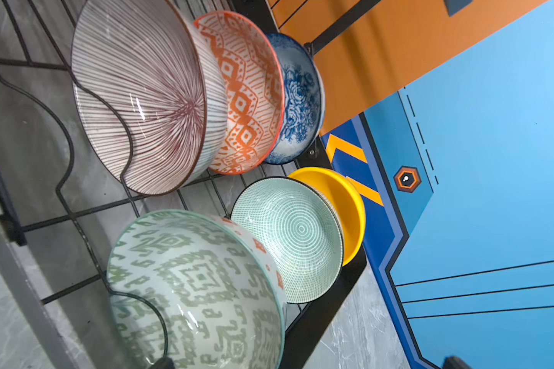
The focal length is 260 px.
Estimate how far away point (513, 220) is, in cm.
40.2
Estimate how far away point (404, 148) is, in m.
0.450
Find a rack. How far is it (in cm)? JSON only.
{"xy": [43, 179], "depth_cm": 16.8}
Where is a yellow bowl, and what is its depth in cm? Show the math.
Position in the image: (326, 180)
Opposite edges: (313, 167), (360, 244)
Apparent span = √((360 − 313)² + (244 − 167)²) = 90 px
Real span ≈ 9.0 cm
Distance = focal length × real span / apparent span = 260 × 9.0 / 90 = 26.0 cm
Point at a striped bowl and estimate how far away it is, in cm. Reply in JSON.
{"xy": [143, 62], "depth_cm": 19.0}
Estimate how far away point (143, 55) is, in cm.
18.8
